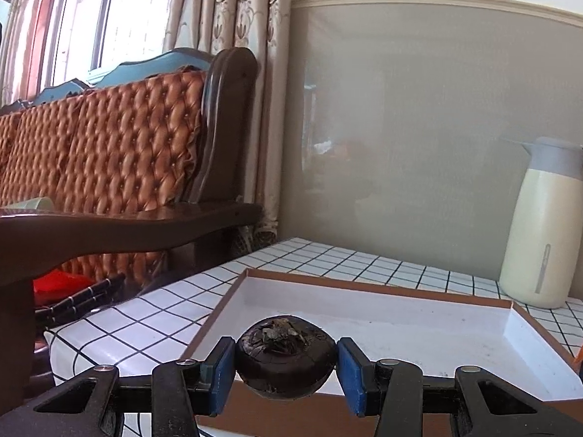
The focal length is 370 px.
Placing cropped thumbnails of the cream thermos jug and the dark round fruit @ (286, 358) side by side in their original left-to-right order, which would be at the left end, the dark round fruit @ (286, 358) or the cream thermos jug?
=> the dark round fruit
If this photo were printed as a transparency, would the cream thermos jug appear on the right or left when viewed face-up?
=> right
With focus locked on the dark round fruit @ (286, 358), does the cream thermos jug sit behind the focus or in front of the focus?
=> behind the focus
